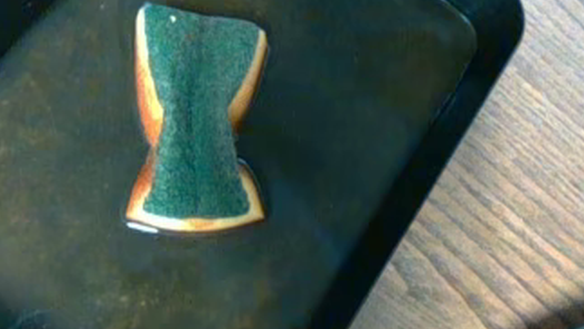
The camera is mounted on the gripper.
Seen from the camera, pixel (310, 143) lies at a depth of 28.9 centimetres.
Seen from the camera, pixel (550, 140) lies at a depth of 32.1 centimetres.
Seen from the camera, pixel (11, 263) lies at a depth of 25.3 centimetres.
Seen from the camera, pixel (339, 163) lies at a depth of 29.0 centimetres.
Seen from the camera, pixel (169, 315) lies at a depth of 26.1 centimetres.
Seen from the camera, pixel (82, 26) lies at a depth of 27.7 centimetres.
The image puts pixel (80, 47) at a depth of 27.5 centimetres.
